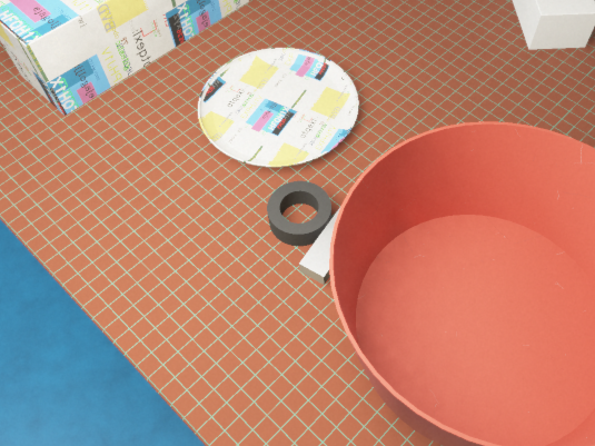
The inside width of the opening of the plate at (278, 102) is 5.8 in.
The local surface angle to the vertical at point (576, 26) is 0°.
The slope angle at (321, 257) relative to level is 0°.
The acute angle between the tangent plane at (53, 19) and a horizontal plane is 0°.
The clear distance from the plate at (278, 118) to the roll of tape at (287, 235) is 0.9 in.
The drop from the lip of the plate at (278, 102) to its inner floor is 0.3 in.
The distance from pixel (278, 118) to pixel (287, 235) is 5.4 in.
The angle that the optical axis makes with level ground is 57°.
